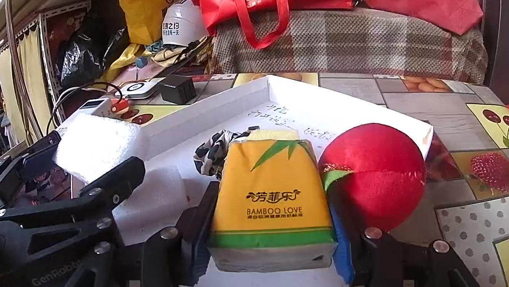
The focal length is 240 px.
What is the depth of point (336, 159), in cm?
11.7
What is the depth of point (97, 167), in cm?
12.1
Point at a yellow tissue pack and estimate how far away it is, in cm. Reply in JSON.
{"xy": [273, 222], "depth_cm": 8.9}
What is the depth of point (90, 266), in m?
0.051
